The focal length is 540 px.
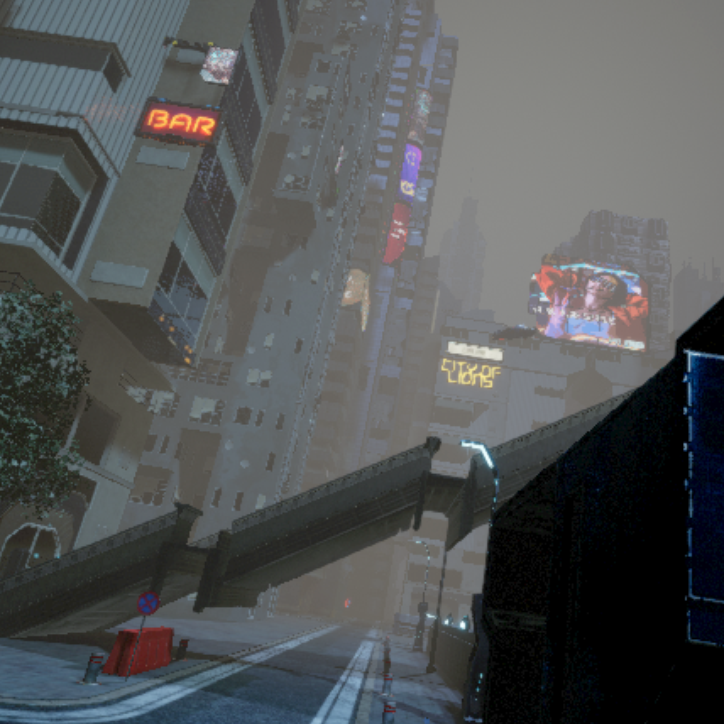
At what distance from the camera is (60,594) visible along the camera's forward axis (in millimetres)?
14639

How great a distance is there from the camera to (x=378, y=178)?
8313 centimetres

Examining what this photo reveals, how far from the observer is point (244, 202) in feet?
105

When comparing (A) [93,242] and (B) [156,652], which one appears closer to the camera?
(B) [156,652]

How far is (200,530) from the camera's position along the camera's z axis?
35.6 m

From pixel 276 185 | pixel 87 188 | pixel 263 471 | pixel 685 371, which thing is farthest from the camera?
pixel 276 185

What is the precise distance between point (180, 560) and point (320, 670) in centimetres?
638

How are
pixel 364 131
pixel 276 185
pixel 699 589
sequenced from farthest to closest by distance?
pixel 364 131 → pixel 276 185 → pixel 699 589

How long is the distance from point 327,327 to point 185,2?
24.5 meters

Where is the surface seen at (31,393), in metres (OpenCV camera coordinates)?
(-7.63, 0.84, 13.22)

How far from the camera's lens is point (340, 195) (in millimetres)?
46912

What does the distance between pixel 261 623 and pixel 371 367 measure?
4886 centimetres

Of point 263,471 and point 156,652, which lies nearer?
point 156,652

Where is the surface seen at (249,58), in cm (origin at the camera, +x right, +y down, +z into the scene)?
(-573, -1562, 3128)

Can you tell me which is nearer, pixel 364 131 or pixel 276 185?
pixel 276 185

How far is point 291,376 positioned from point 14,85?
2194 centimetres

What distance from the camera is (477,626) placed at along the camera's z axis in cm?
1198

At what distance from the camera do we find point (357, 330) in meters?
74.9

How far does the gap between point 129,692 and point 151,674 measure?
2.23 m

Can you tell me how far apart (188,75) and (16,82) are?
7.25m

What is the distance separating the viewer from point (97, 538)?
25885 mm

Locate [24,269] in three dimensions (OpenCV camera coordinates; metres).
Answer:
(-12.19, -3.15, 21.33)

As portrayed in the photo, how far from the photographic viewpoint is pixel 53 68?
2378 cm
